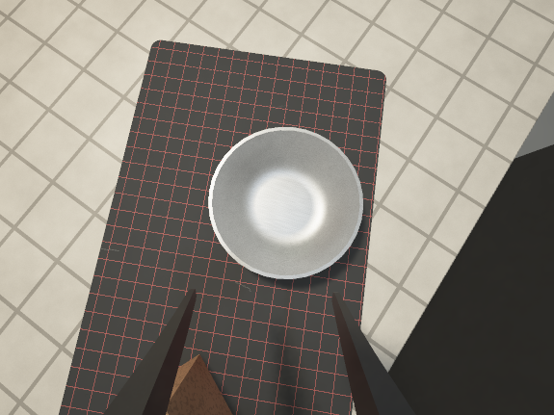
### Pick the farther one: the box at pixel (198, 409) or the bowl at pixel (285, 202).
The bowl, it's more distant.

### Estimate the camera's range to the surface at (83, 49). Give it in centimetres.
Close to 26.8 centimetres.

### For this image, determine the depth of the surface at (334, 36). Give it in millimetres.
Estimated at 282 millimetres.

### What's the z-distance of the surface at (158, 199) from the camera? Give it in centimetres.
It's roughly 24.3 centimetres from the lens.

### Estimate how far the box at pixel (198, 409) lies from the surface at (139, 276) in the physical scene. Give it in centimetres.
About 12.3 centimetres apart.

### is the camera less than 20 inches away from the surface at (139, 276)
Yes.

